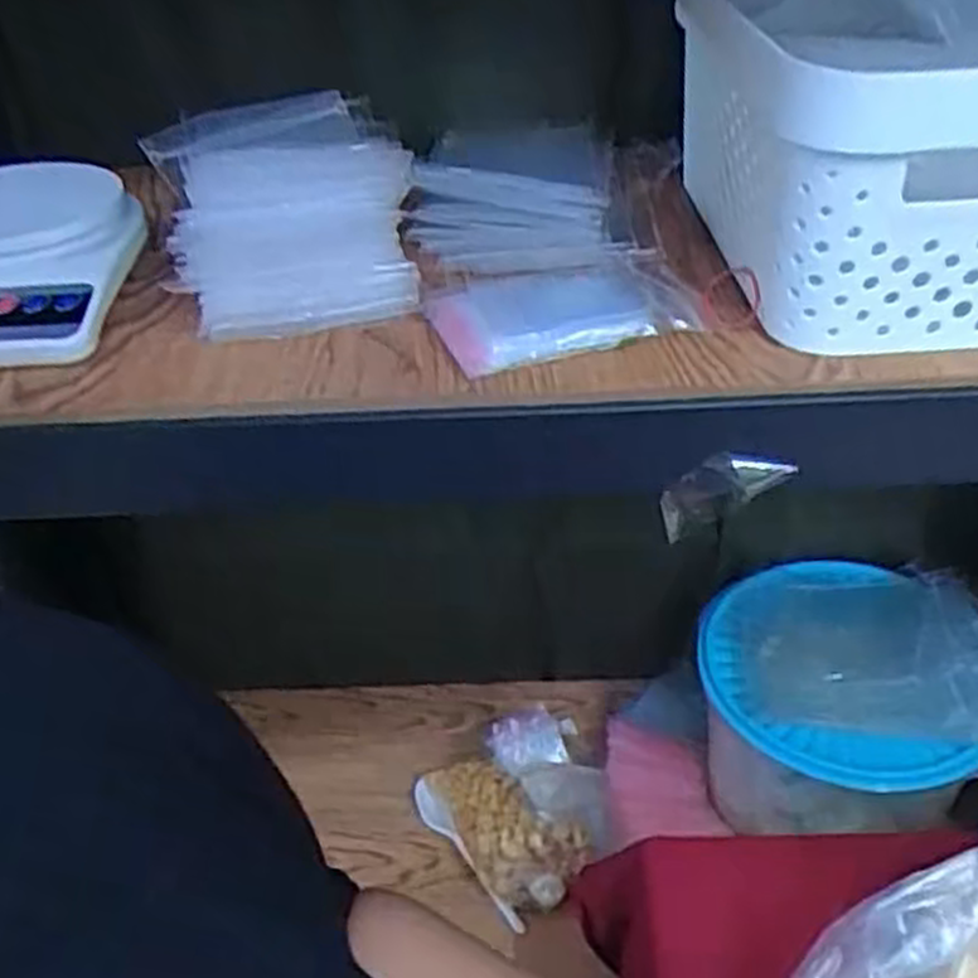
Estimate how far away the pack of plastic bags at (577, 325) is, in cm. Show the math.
Endpoints: (440, 340), (688, 287)
Real size ≈ 12.0 cm
Size in the image = √((688 - 440)² + (340 - 287)²) = 254 px
Focal length ≈ 990 px
Distance from the camera = focal length × real size / size in the image = 990 × 12.0 / 254 = 46.8 cm
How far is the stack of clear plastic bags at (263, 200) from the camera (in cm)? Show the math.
Endpoints: (167, 237), (408, 193)
Real size ≈ 11.7 cm
Size in the image = √((408 - 167)² + (237 - 193)²) = 245 px
Distance from the camera = focal length × real size / size in the image = 990 × 11.7 / 245 = 47.3 cm
